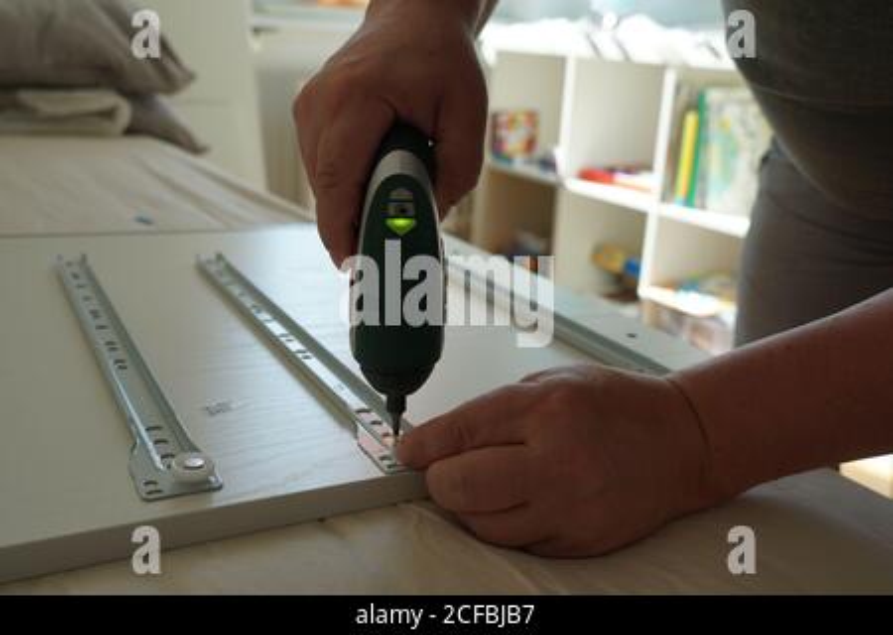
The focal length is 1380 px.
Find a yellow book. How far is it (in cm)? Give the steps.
Position in the image: (687, 155)
Opposite edges: (679, 201), (693, 112)
Size in pixels = √((693 - 679)² + (201 - 112)²) = 90 px
True size ≈ 18.9 cm
Distance from the camera = focal length × true size / size in pixels = 1380 × 18.9 / 90 = 289.8 cm
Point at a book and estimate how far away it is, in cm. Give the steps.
Position in the image: (731, 151)
Opposite edges: (727, 213), (735, 88)
Size in pixels = √((735 - 727)² + (213 - 88)²) = 125 px
True size ≈ 25.7 cm
Distance from the camera = focal length × true size / size in pixels = 1380 × 25.7 / 125 = 283.7 cm
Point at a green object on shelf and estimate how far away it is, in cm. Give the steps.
Position in the image: (699, 151)
Opposite edges: (691, 205), (705, 92)
Size in pixels = √((705 - 691)² + (205 - 92)²) = 114 px
True size ≈ 24.0 cm
Distance from the camera = focal length × true size / size in pixels = 1380 × 24.0 / 114 = 290.5 cm
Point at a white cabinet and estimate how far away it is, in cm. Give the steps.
Position in the image: (596, 139)
Opposite edges: (499, 52), (695, 274)
Size in pixels = √((695 - 499)² + (274 - 52)²) = 296 px
True size ≈ 69.7 cm
Distance from the camera = focal length × true size / size in pixels = 1380 × 69.7 / 296 = 325.0 cm
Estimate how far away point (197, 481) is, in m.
1.46
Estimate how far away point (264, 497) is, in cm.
145.9
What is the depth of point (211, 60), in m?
2.94
